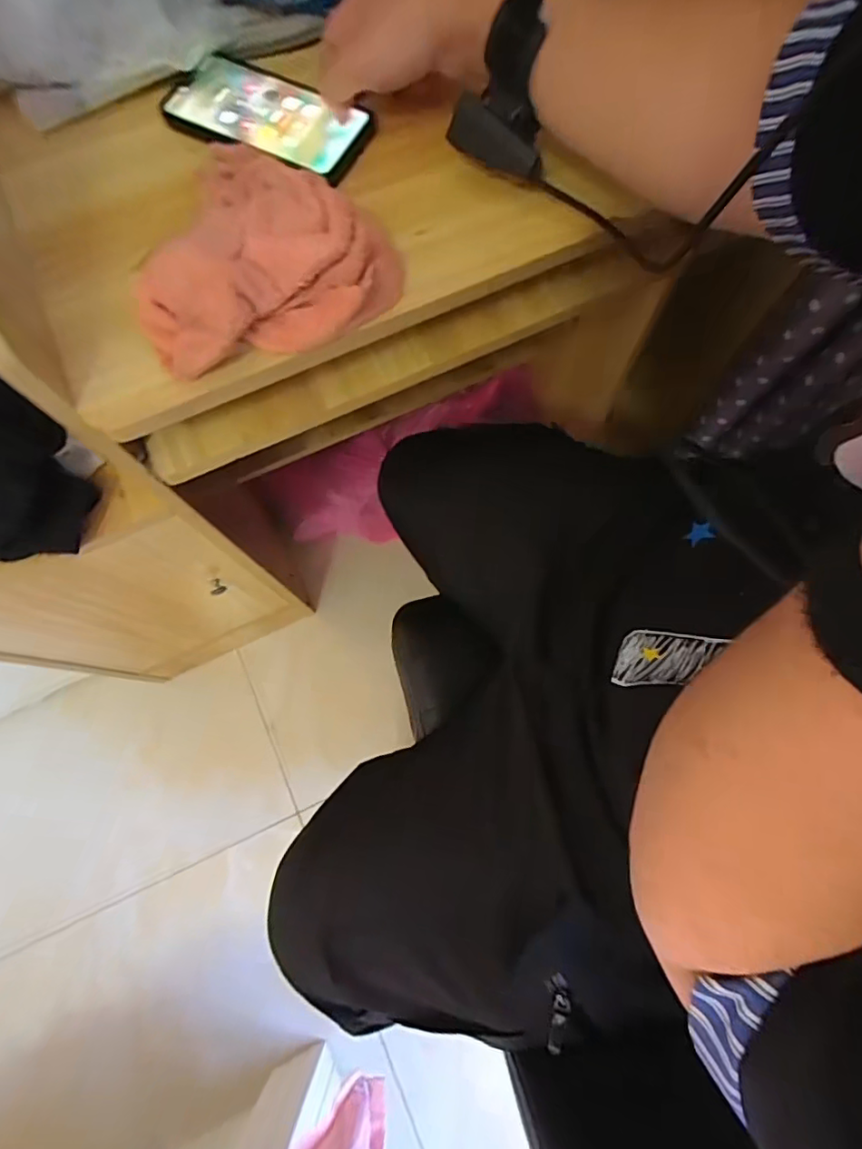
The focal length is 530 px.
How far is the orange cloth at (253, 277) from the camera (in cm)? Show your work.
Opposite edges: (136, 282), (403, 282)
Physical size ≈ 19.4 cm
Size in the image = 403 - 136 = 267 px
Distance from the camera = focal length * physical size / size in the image = 530 * 19.4 / 267 = 38.5 cm
